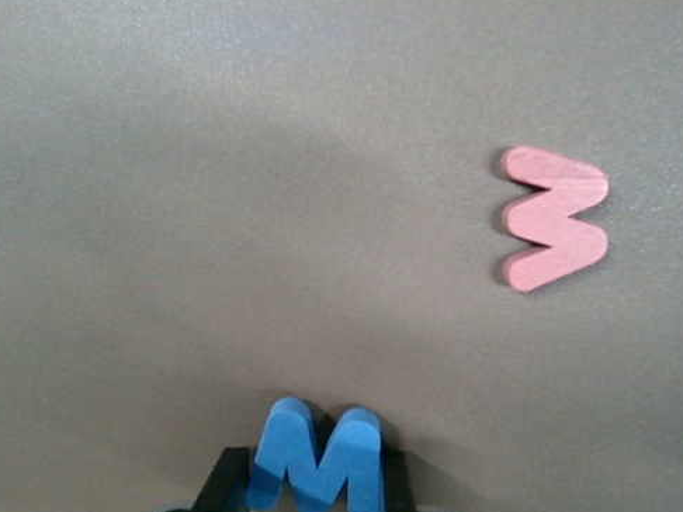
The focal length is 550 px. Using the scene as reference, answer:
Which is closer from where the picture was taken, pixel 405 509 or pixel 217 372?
pixel 405 509

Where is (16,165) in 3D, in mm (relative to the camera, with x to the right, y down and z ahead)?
(-87, -24, 148)

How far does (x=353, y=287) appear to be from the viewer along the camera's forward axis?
0.483 feet

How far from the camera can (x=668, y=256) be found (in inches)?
5.59

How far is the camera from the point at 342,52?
14.0 centimetres

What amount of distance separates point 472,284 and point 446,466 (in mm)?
54

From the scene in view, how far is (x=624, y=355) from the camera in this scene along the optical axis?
0.146 meters

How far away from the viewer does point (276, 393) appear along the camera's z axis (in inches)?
6.01

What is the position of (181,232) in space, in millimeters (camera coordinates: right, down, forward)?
(-43, -6, 148)

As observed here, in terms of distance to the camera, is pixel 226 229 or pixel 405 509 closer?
pixel 405 509

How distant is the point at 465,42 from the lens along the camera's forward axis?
0.138 m

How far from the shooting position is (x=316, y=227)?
5.73 inches

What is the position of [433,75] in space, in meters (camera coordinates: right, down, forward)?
(0.023, -0.045, 0.139)

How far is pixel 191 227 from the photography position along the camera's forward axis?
0.148 m

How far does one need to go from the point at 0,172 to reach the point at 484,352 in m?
0.140

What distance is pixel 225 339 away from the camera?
151mm

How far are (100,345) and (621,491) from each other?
0.155 meters

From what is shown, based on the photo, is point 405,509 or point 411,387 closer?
point 405,509

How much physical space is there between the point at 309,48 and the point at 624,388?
4.88 inches

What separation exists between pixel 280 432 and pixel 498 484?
6.5cm

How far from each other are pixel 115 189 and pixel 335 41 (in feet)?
0.227
